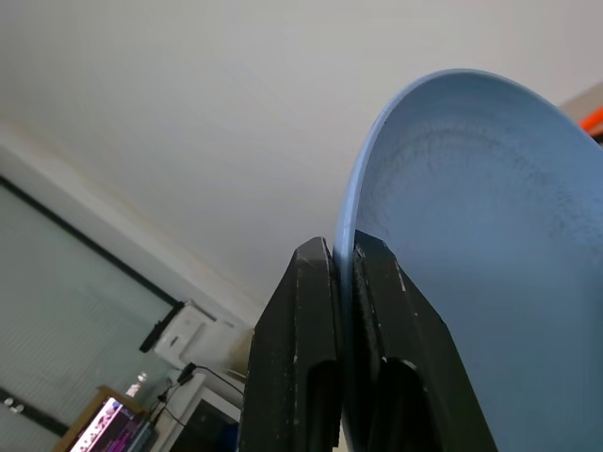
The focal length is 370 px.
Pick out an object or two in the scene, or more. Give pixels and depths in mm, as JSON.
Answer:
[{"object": "blue plate", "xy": [471, 236], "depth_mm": 150}]

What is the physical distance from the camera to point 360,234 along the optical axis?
0.277 feet

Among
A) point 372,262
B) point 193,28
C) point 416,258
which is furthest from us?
point 193,28

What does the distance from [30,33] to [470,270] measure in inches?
47.59

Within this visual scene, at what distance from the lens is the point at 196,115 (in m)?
0.913

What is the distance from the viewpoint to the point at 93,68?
93.8 cm

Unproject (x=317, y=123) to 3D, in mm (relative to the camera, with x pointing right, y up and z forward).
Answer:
(44, 221, 806)

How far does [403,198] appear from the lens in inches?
5.09

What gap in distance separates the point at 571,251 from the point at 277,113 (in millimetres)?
722

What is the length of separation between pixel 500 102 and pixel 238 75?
0.734 m

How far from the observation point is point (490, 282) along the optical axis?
0.148m

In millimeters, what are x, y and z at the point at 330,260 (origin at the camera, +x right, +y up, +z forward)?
(7, -7, 80)

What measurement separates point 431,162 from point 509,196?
2.14 inches

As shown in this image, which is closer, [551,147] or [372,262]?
[372,262]

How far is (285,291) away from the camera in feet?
0.239

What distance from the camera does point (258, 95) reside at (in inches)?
32.13

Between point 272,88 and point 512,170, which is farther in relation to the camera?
point 272,88

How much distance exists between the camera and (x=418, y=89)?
0.419 ft
